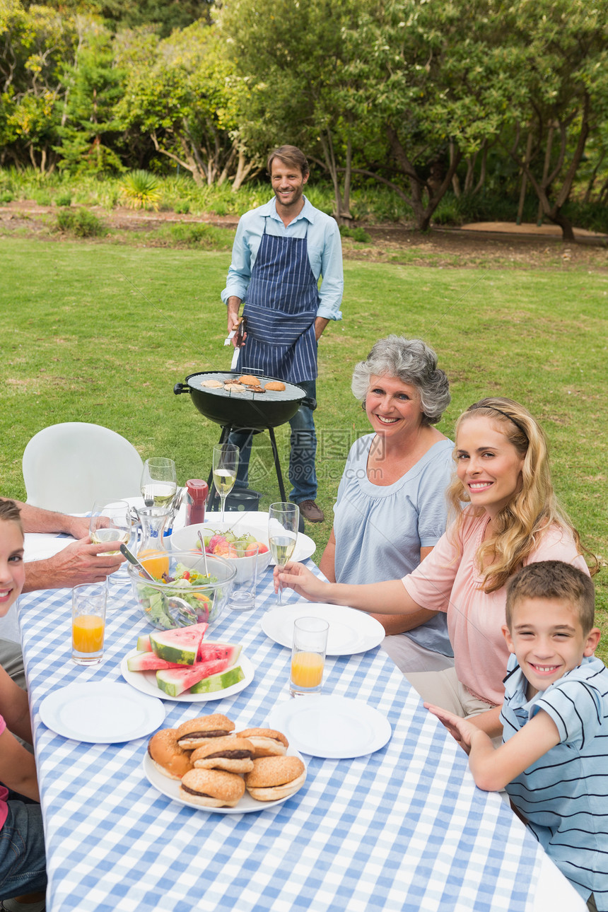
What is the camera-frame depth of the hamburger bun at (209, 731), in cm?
139.6
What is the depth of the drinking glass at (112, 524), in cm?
220.1
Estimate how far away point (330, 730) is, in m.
1.588
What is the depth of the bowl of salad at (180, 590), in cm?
189.6
